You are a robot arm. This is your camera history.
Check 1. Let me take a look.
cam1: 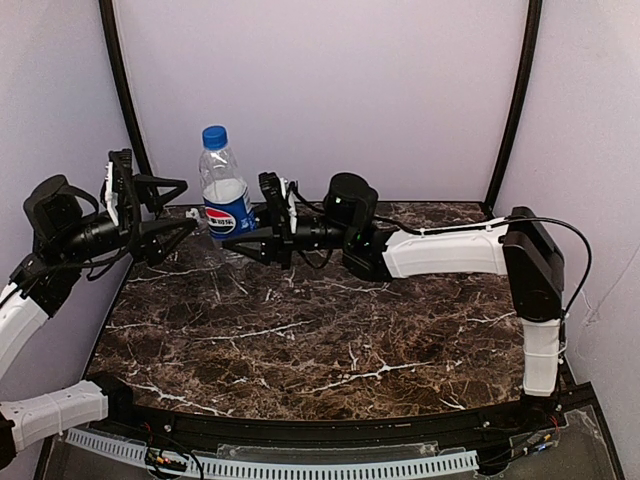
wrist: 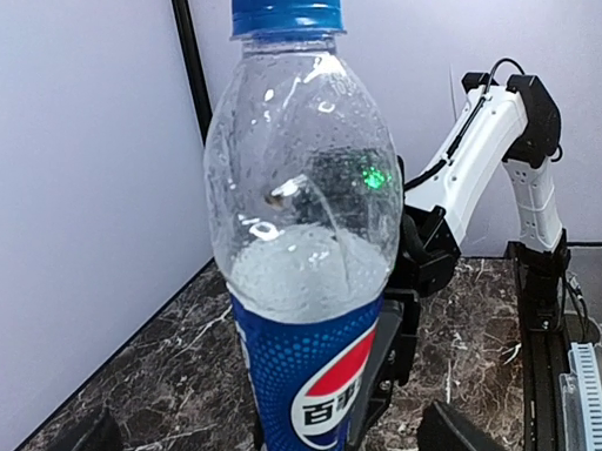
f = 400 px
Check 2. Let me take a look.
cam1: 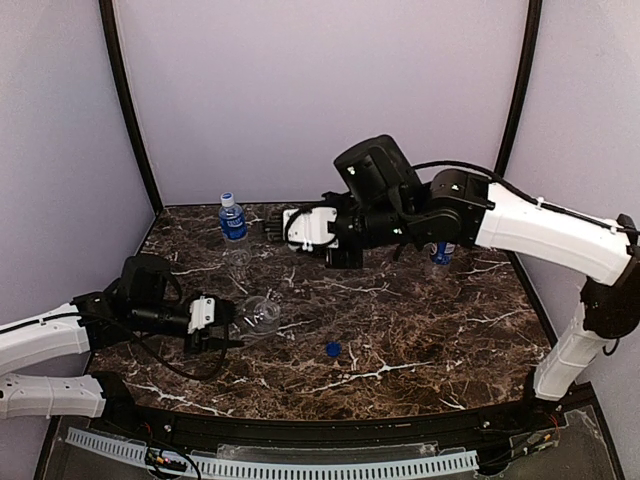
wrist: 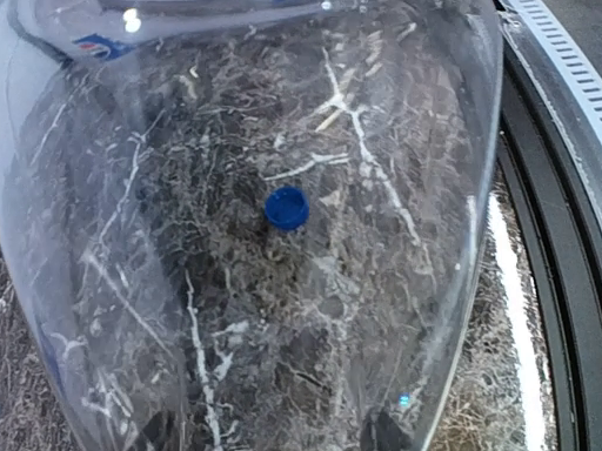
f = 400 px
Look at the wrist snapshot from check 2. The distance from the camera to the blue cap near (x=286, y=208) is 30.1 cm.
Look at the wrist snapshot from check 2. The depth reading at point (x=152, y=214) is 33.6 cm.
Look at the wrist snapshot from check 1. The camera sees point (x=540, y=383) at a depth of 49.3 cm.
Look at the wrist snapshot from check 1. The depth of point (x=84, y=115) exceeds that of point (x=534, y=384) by 15.4 cm.
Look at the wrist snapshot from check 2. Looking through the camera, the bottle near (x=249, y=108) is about 36.6 cm away.
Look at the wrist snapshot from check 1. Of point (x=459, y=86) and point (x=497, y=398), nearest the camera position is point (x=497, y=398).
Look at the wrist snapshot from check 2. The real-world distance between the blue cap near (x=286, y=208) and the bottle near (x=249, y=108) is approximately 12.2 cm.
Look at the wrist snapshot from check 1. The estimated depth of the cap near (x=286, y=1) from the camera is 10.2 cm.
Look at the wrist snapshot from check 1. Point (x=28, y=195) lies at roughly 55.3 cm from the camera.
